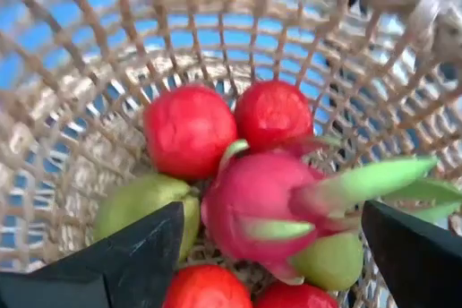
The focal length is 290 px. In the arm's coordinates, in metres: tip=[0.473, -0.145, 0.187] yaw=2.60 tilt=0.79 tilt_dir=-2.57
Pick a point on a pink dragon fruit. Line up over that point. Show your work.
Pink dragon fruit: pixel (266, 204)
Going straight down, the gripper lands at: (192, 236)
Gap right in the image ~ 0.040 m
Gap up in the image ~ 0.021 m
Image right, in the arm's axes = (cos(yaw), sin(yaw)) = (cos(2.60), sin(2.60)) = (-0.857, 0.516)
Image up, in the arm's axes = (-sin(yaw), cos(yaw)) = (-0.516, -0.857)
Move = gap right * image right + gap up * image up = 0.040 * (-0.857, 0.516) + 0.021 * (-0.516, -0.857) = (-0.045, 0.003) m
Target = tip + move = (0.473, -0.145) + (-0.045, 0.003) = (0.428, -0.142) m
Distance to move = sqrt((-0.045)**2 + 0.003**2) = 0.045 m
Lined up already (within 0.02 m)? 0.045 >= 0.02, so no
